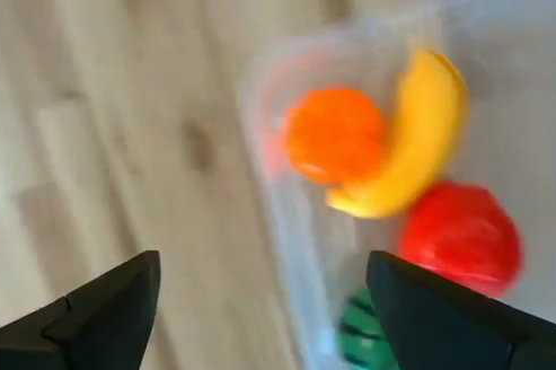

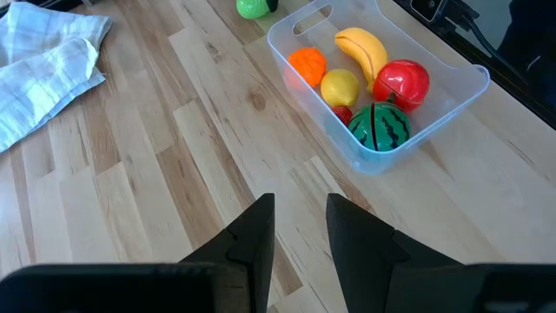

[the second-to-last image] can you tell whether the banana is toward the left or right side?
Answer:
Right.
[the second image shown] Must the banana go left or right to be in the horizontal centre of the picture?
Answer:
Left.
